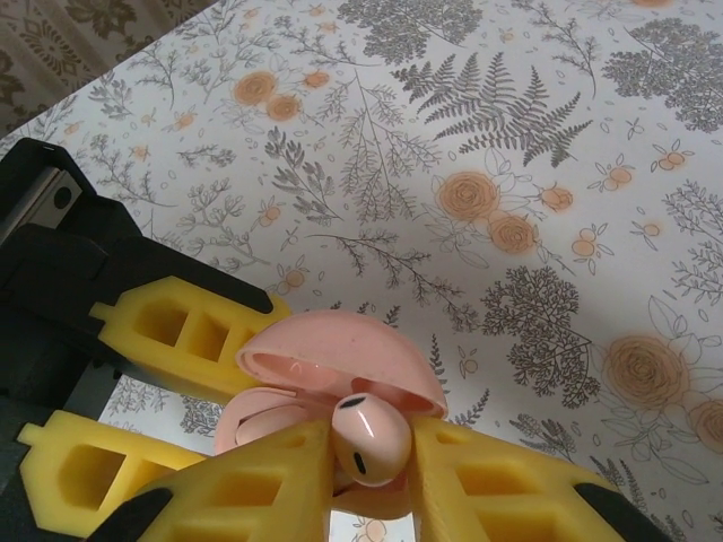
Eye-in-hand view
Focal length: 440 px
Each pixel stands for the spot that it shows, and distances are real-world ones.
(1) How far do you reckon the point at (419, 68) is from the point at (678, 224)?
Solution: 22 centimeters
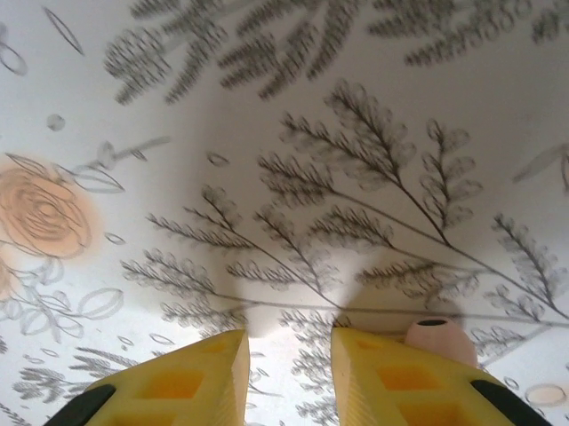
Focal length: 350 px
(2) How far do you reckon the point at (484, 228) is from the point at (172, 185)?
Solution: 7 centimeters
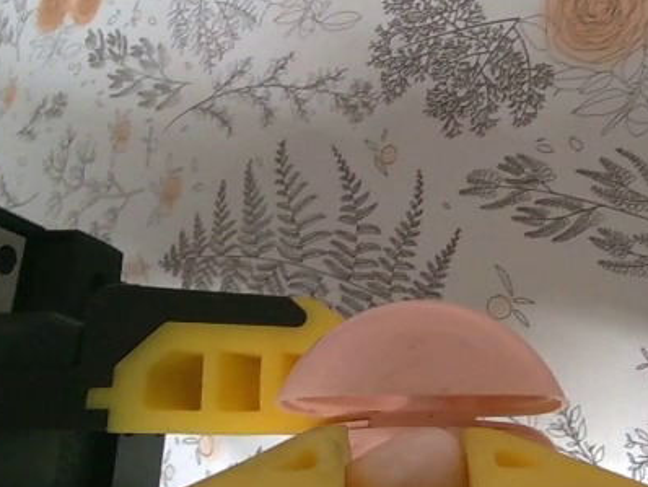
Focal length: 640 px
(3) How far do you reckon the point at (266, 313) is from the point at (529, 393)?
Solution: 5 centimeters
